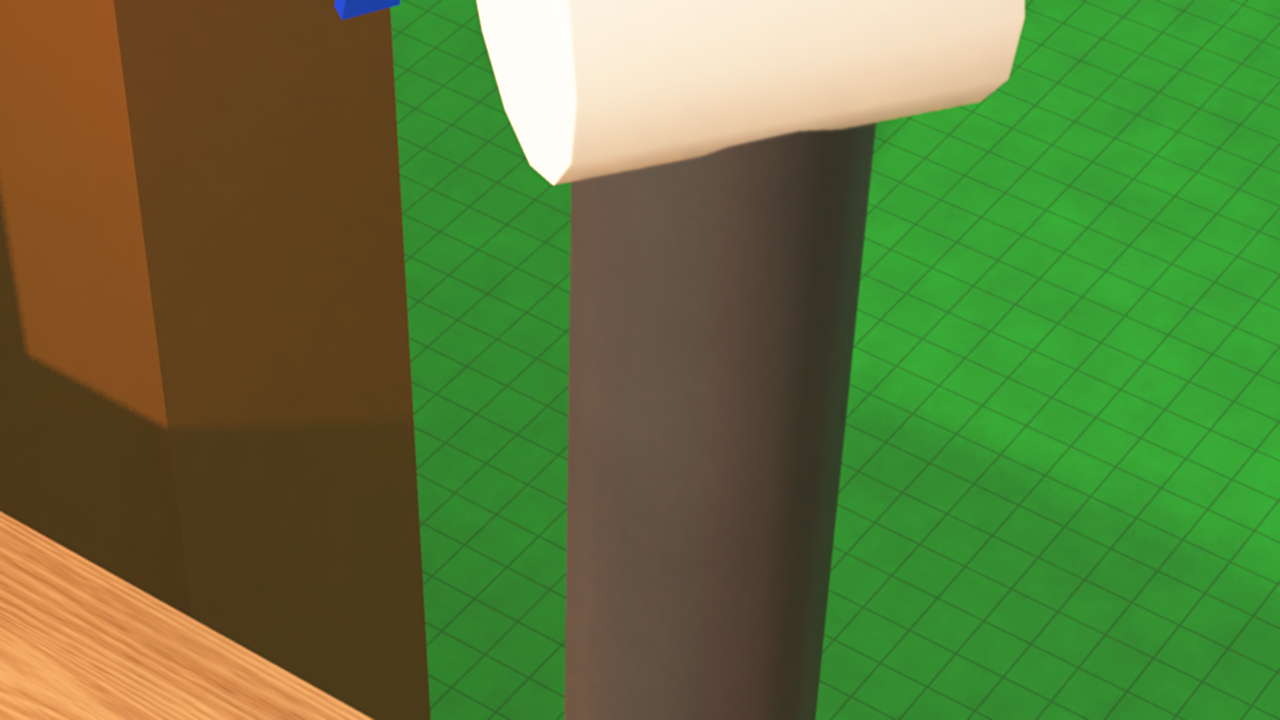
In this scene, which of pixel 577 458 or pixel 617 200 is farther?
pixel 577 458

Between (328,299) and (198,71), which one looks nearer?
(198,71)

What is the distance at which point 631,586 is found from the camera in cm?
83.6

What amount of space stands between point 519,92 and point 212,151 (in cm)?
93.5

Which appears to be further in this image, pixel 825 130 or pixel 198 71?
pixel 198 71

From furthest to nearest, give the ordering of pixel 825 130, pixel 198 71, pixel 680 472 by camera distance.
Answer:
1. pixel 198 71
2. pixel 680 472
3. pixel 825 130

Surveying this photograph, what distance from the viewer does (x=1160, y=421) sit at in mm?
2566

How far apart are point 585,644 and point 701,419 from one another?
0.110 meters

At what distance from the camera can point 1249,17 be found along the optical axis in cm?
296.1

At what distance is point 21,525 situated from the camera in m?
1.465

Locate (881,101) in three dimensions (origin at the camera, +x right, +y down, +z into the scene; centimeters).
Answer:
(5.3, -5.6, 71.1)

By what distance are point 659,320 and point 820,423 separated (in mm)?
61

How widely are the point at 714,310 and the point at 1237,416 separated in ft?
6.137

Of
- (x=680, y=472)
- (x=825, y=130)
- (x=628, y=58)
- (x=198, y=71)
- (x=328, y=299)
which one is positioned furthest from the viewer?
(x=328, y=299)

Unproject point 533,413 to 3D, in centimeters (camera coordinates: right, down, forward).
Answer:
(-8.4, 4.2, 256.9)

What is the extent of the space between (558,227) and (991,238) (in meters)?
0.363

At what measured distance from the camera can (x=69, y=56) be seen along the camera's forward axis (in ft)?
5.166

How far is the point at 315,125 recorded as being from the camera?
67.55 inches

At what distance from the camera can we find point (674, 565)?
2.703 feet

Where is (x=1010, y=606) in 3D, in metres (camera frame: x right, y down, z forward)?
(0.275, 0.183, 2.417)

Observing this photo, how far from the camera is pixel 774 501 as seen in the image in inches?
31.90

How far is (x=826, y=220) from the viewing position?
0.749 metres

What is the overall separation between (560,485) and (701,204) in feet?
5.845
